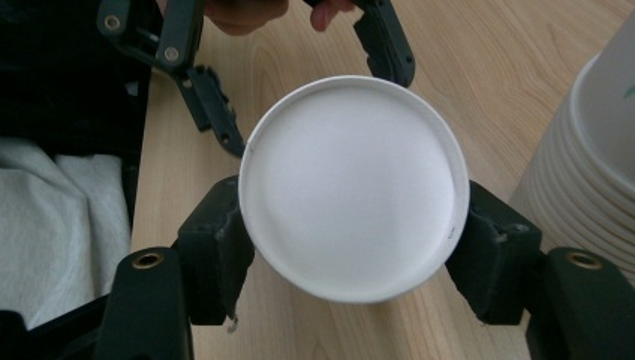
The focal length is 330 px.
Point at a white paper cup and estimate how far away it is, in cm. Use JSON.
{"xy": [354, 186], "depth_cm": 7.9}
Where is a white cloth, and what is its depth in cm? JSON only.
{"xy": [65, 227], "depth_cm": 25.4}
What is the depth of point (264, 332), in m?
0.185
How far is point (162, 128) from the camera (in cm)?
30.0
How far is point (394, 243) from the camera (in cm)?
7.8
